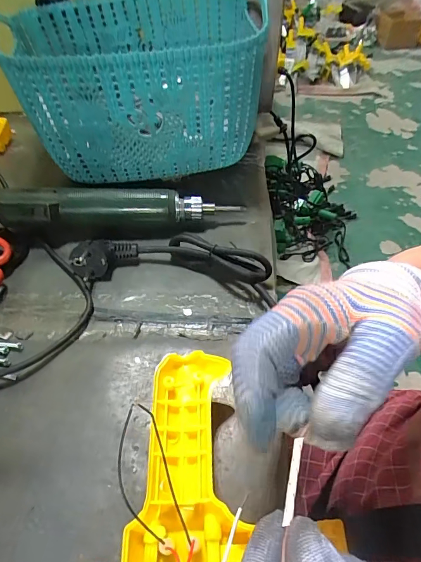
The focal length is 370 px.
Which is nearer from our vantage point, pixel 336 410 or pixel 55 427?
pixel 336 410

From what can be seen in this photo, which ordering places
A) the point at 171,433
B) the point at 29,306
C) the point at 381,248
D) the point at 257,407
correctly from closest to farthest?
the point at 257,407, the point at 171,433, the point at 29,306, the point at 381,248

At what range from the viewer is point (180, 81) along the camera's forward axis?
370mm

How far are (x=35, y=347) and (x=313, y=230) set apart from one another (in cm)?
139.7

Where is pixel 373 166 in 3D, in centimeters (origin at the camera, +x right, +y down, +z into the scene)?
(85.0, -58.7, 193.6)

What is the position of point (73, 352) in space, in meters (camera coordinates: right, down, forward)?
(-0.112, 0.059, 0.303)

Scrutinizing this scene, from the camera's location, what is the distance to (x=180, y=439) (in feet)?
0.76

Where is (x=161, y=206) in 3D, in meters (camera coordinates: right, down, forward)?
(-0.050, -0.077, 0.391)

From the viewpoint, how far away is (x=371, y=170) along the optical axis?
190.4 centimetres

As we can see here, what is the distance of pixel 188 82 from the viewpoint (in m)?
0.37

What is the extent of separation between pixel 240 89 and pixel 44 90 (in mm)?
193

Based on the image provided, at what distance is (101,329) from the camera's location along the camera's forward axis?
319 mm

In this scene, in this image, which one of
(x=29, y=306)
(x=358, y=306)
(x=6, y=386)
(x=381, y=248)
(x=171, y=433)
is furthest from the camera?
(x=381, y=248)

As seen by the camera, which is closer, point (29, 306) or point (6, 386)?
point (6, 386)

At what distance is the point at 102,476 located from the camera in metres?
0.24

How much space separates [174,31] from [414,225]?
1.46 meters

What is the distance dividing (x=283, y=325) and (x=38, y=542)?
0.639 ft

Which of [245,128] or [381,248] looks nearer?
[245,128]

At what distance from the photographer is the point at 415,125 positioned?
90.15 inches

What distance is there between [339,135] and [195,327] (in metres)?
2.16

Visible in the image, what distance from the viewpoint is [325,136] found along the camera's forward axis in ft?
6.92

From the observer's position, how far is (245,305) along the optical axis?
0.34 m

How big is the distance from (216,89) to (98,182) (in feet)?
0.59
